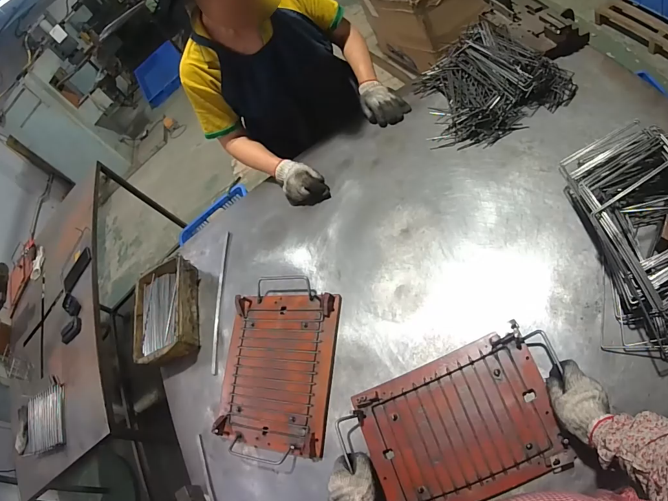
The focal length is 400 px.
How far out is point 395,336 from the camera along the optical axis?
0.678 meters

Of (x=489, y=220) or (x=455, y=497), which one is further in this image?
(x=489, y=220)

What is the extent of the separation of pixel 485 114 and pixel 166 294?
84.7 cm

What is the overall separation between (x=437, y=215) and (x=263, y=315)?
405 millimetres

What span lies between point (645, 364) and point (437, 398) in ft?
1.147

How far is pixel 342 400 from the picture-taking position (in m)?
0.666

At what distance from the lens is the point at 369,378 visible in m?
0.667

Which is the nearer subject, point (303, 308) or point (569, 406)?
point (569, 406)

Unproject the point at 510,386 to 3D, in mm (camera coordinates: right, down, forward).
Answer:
(268, 209, 545)

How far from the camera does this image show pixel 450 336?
2.093 ft

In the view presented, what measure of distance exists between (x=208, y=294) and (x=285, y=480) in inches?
18.74

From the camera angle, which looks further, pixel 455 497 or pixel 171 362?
pixel 171 362

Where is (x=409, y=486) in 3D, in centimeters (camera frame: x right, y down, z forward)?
(11.3, 37.5, 54.4)

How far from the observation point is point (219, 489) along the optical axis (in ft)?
2.266

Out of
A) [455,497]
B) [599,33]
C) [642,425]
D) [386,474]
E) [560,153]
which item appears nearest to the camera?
[642,425]

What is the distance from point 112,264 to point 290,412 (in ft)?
7.893

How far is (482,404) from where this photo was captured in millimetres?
550

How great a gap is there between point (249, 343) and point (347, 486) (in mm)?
375

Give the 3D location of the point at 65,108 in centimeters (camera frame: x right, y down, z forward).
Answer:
(-202.2, -106.1, 233.9)

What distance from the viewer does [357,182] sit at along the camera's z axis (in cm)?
87.3

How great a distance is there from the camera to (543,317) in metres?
0.577

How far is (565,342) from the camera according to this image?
1.785 feet

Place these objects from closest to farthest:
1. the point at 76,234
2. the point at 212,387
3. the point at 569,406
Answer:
1. the point at 569,406
2. the point at 212,387
3. the point at 76,234
